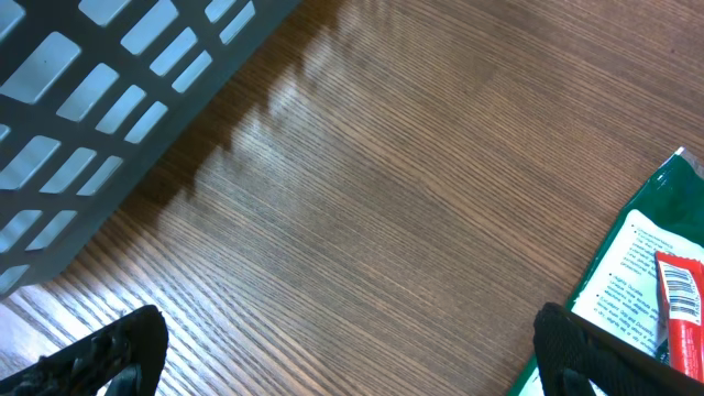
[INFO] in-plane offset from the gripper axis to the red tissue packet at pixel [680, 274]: 185 millimeters right; 54 millimeters down
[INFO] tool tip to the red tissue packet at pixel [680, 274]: 213 millimeters
